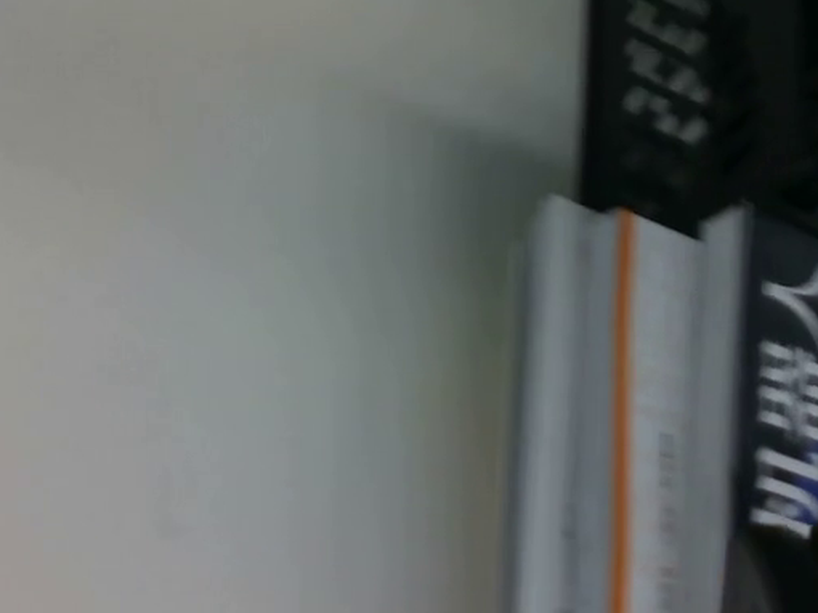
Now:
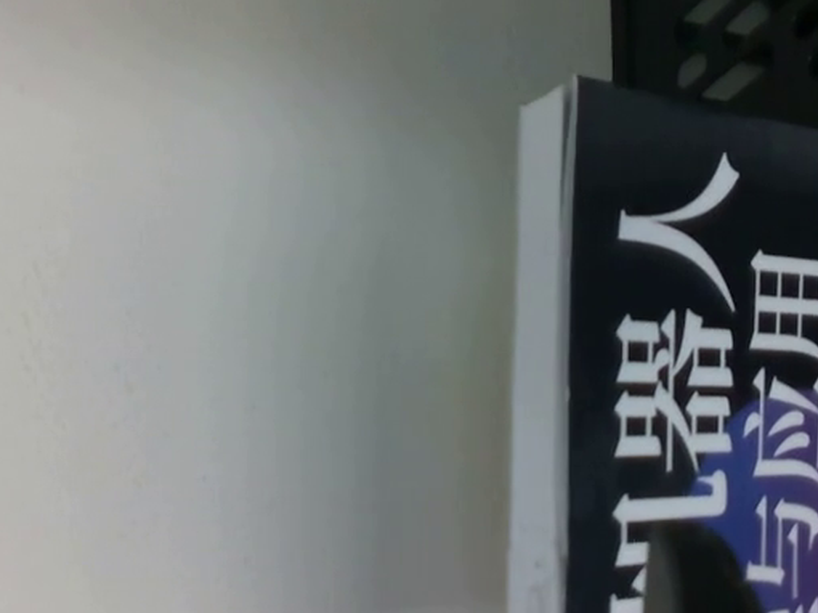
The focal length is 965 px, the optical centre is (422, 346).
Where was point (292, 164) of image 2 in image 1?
[305, 198]
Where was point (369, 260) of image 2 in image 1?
[357, 281]
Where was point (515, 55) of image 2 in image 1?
[487, 161]
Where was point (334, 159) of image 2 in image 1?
[337, 202]
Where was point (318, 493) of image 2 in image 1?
[294, 448]
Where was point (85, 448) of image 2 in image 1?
[114, 366]
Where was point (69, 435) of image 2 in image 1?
[103, 353]
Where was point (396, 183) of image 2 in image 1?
[385, 230]
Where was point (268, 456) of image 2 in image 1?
[257, 409]
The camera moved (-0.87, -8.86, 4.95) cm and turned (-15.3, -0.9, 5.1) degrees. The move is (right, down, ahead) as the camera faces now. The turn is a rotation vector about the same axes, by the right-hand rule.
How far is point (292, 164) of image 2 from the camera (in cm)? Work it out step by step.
Match in image 1: (305, 198)
Lens distortion: small
Corrected for the turn = (305, 198) rotated by (15.3, 0.9, -5.1) degrees = (286, -71)
Parallax in y = -71 - 164 = -235 px
Pixels from centre = -71 - 346 = -417 px
Depth = (focal length * move down - pixels from centre * move ahead) / parallax = (965 * (-8.86) - (-417) * 4.95) / (-235) = (-8549.9 - (-2064.15)) / (-235) = -6485.75 / (-235) = 27.6 cm
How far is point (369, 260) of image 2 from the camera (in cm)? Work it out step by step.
Match in image 1: (357, 281)
Lens distortion: small
Corrected for the turn = (357, 281) rotated by (15.3, 0.9, -5.1) degrees = (351, 17)
Parallax in y = 17 - 260 = -243 px
Pixels from centre = 17 - 346 = -329 px
Depth = (focal length * move down - pixels from centre * move ahead) / parallax = (965 * (-8.86) - (-329) * 4.95) / (-243) = (-8549.9 - (-1628.55)) / (-243) = -6921.35 / (-243) = 28.5 cm
